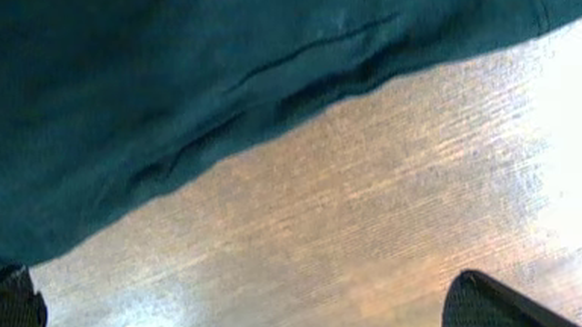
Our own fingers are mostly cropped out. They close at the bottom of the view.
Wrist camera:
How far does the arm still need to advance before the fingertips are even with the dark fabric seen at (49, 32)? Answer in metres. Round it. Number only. 0.16
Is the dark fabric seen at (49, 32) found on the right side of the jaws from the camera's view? No.
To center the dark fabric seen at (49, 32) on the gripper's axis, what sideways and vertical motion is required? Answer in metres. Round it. left 0.09 / up 0.02
